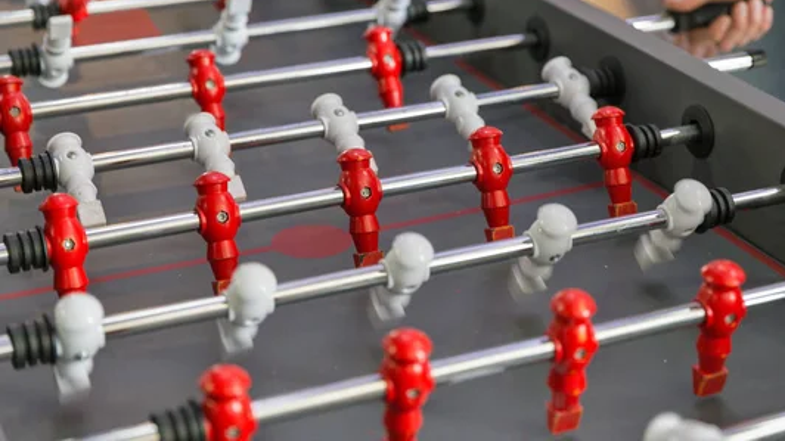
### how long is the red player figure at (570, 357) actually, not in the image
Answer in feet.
It's 0.4 ft long.

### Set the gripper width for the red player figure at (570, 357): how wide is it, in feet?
Something like 0.1 ft.

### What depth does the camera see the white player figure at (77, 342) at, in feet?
About 4.8 ft from the camera.

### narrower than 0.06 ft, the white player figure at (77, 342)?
no

